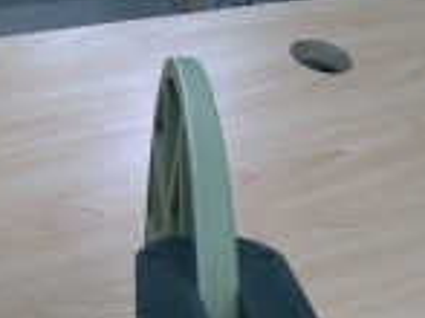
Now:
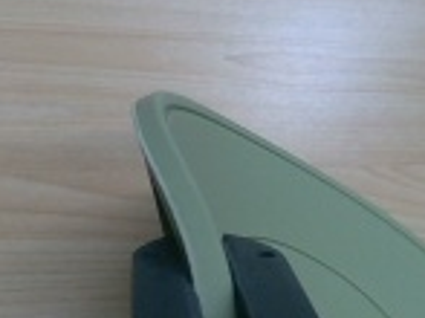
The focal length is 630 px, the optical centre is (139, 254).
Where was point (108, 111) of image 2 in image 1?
out of view
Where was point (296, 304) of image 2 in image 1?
on the gripper
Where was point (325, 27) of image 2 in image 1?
out of view
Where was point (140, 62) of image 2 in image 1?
out of view
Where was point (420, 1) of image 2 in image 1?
out of view
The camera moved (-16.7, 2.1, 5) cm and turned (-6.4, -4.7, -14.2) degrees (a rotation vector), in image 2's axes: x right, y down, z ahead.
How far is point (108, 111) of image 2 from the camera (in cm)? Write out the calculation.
Same point in image 1: out of view, so can't triangulate
Depth ≈ 21.0 cm
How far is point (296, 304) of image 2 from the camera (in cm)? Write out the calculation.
Same point in image 1: it moves with the camera, so can't triangulate
Depth ≈ 8.8 cm
